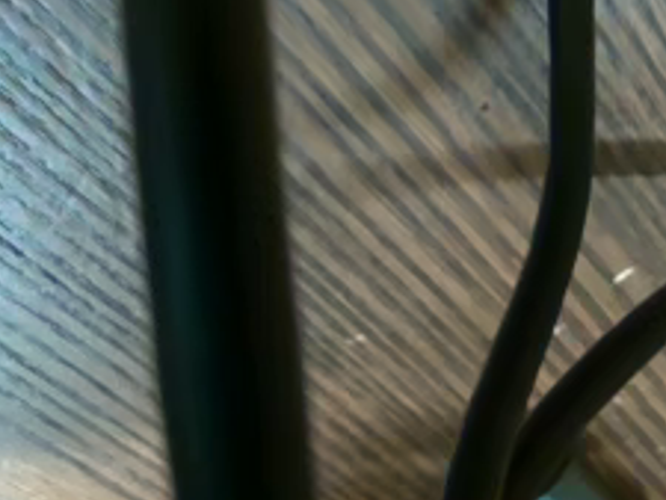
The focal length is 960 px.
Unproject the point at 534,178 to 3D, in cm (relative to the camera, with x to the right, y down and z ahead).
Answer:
(2.6, -0.9, 12.2)

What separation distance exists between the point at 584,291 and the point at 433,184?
2.8cm

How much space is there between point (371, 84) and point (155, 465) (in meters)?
0.067

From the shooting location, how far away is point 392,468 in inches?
5.84

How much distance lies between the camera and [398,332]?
133 mm

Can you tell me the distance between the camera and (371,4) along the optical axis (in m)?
0.108

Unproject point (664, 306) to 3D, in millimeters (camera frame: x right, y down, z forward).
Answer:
(46, 8, 129)

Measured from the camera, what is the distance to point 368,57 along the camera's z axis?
0.111 m

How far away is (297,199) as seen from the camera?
0.121 metres

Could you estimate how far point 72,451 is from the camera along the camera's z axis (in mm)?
141

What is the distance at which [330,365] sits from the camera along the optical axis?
0.445 ft

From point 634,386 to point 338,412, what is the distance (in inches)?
1.79

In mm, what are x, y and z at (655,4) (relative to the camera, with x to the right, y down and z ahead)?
(38, -28, 110)

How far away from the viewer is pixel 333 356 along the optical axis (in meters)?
0.135

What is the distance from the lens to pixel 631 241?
12.8cm
